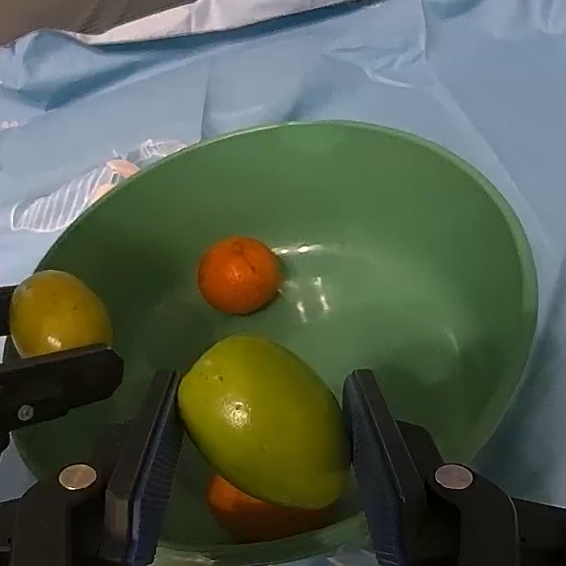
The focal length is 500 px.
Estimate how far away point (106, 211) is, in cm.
24.3
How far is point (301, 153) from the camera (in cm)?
25.4
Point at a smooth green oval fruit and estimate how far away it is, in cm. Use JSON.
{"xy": [257, 409], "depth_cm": 9.8}
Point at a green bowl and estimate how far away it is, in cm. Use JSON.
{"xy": [406, 259], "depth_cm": 24.3}
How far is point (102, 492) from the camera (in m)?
0.074
